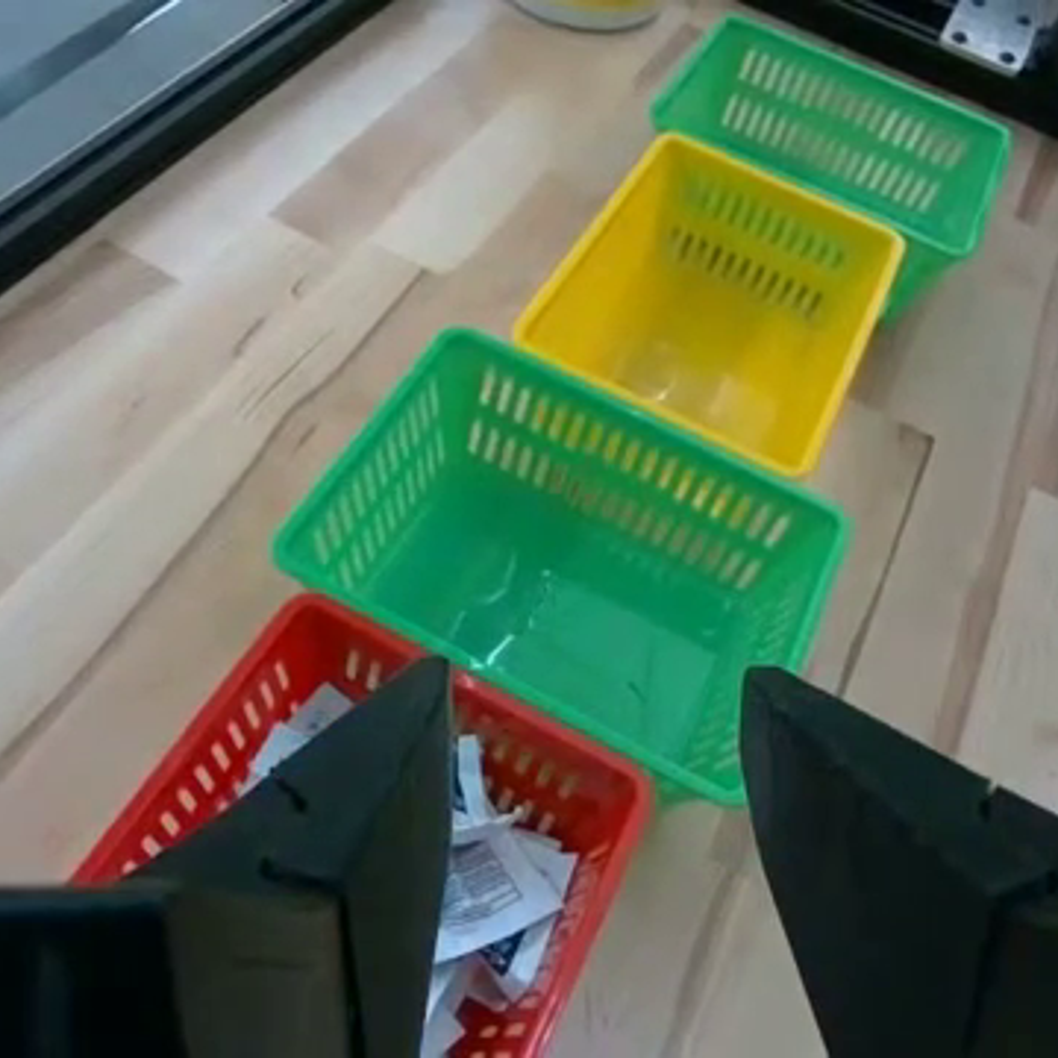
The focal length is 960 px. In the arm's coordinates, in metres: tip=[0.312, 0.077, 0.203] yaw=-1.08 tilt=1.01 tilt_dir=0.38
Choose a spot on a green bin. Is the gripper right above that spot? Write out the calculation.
Green bin: at (574, 545)
Spot straight below the gripper: (455, 1004)
Error right in the image ≈ 0.040 m
Error up in the image ≈ 0.162 m
Image right, in the arm's axes = (cos(yaw), sin(yaw)) = (cos(-1.08), sin(-1.08)) = (0.471, -0.882)
Image up, in the arm's axes = (-sin(yaw), cos(yaw)) = (0.882, 0.471)
Move = error right · image right + error up · image up = 0.040 · (0.471, -0.882) + 0.162 · (0.882, 0.471) = (0.162, 0.041) m
Goal = tip + move = (0.312, 0.077) + (0.162, 0.041) = (0.474, 0.118) m
Distance to move = √(0.162² + 0.041²) = 0.167 m
Lined up (within 0.02 m)? 0.167 ≥ 0.02, so no
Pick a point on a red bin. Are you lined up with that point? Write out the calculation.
Red bin: at (227, 747)
Spot straight below the gripper: (455, 1004)
Error right in the image ≈ -0.065 m
Error up in the image ≈ 0.059 m
Image right, in the arm's axes = (cos(yaw), sin(yaw)) = (cos(-1.08), sin(-1.08)) = (0.471, -0.882)
Image up, in the arm's axes = (-sin(yaw), cos(yaw)) = (0.882, 0.471)
Move = error right · image right + error up · image up = -0.065 · (0.471, -0.882) + 0.059 · (0.882, 0.471) = (0.021, 0.085) m
Goal = tip + move = (0.312, 0.077) + (0.021, 0.085) = (0.333, 0.162) m
Distance to move = √(0.021² + 0.085²) = 0.088 m
Lined up (within 0.02 m)? 0.088 ≥ 0.02, so no
